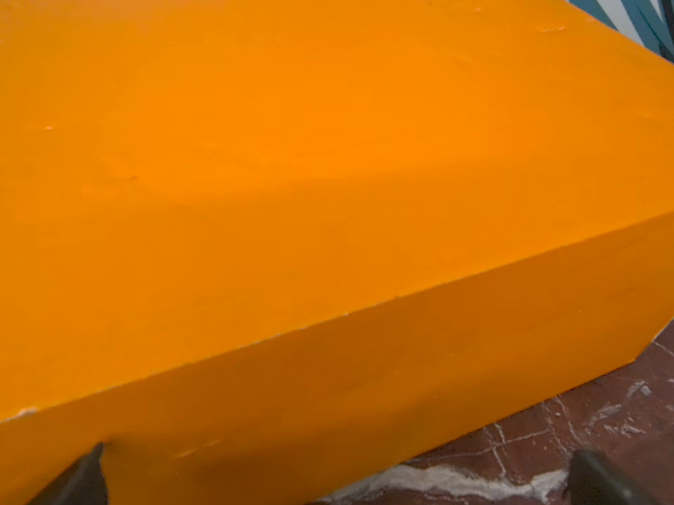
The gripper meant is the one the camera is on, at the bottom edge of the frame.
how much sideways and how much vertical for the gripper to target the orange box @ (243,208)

2.5 cm to the left, 3.4 cm up.

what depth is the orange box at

12.1 cm.

